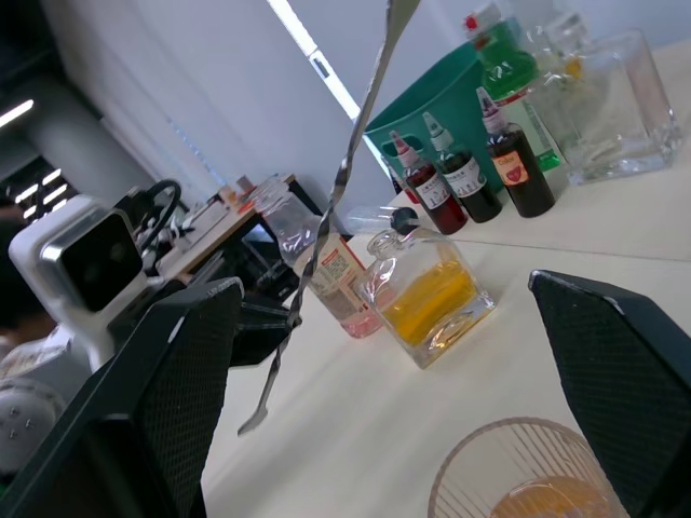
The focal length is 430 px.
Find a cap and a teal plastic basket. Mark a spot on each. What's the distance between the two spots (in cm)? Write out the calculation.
Cap: at (443, 139), depth ~ 47.7 cm
Teal plastic basket: at (445, 94), depth ~ 48.4 cm
Gap in the image plane ~ 5.4 cm
Depth gap = 48.4 - 47.7 = 0.7 cm
Straight-line distance = sqrt(gap in the image plane**2 + depth gap**2) = sqrt(5.4**2 + 0.7**2) = 5.4 cm
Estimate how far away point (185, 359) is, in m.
0.070
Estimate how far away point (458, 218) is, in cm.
53.1
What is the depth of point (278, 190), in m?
0.430
